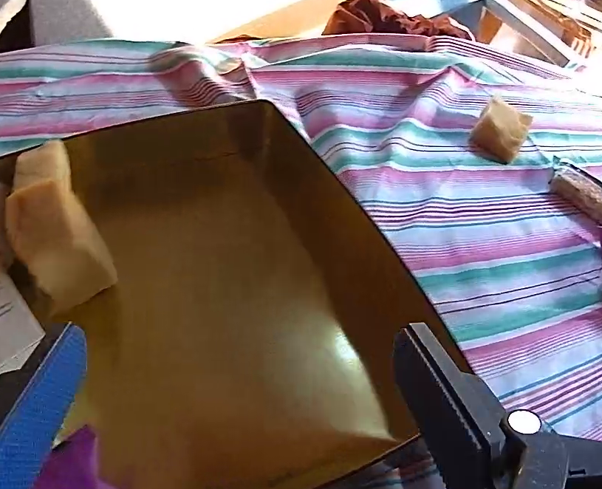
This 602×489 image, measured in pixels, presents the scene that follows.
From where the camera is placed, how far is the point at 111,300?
0.275 m

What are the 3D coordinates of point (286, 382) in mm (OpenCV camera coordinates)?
(-7, 80, 257)

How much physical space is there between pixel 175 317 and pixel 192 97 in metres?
0.264

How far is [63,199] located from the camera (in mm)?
229

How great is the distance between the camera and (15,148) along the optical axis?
14.30 inches

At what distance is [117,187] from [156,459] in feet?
0.719

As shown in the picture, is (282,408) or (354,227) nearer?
(282,408)

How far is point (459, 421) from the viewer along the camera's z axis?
0.268 ft

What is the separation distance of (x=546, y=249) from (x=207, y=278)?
0.958ft

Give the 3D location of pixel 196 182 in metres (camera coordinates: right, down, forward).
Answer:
(-0.084, -0.049, 0.357)

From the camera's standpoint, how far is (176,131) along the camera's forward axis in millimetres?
341

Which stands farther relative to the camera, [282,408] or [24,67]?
[24,67]

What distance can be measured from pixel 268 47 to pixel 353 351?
486 mm

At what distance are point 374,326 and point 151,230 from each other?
0.172 metres

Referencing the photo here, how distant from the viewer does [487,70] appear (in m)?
0.562

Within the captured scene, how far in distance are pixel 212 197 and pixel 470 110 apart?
0.343m

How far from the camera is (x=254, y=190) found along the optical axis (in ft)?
1.174

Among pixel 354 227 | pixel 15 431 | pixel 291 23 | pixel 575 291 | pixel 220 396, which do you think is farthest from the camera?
pixel 291 23

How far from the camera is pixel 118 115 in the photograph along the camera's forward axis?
411 millimetres

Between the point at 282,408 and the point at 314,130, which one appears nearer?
the point at 282,408

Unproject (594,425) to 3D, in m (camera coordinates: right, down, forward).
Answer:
(0.207, 0.128, 0.249)

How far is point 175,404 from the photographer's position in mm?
237

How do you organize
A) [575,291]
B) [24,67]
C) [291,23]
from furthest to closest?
[291,23] > [24,67] > [575,291]
